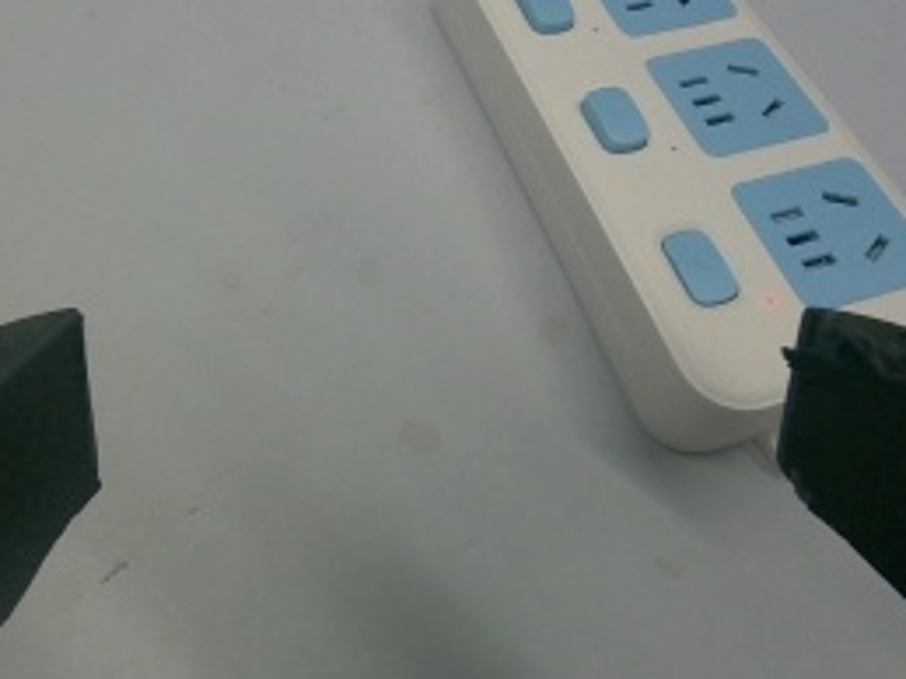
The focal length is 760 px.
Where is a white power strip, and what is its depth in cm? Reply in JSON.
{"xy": [729, 218], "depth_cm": 16.7}
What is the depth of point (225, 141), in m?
0.21
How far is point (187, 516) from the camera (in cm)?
16.1
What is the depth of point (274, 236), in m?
0.20
